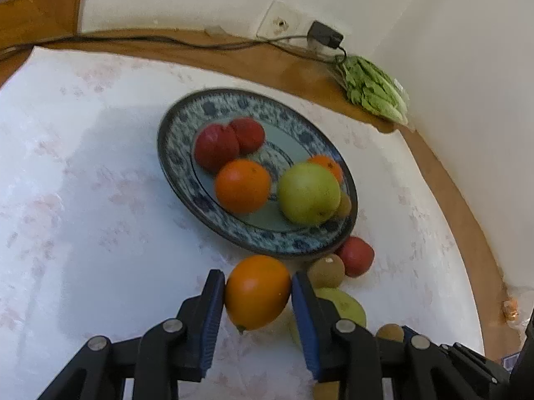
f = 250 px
- the large green apple @ 308,190 breadth: 0.044 meters
- measured depth of the large green apple @ 308,190: 0.158 meters
- dist the large green apple @ 308,190 to the orange @ 258,287: 0.077 meters
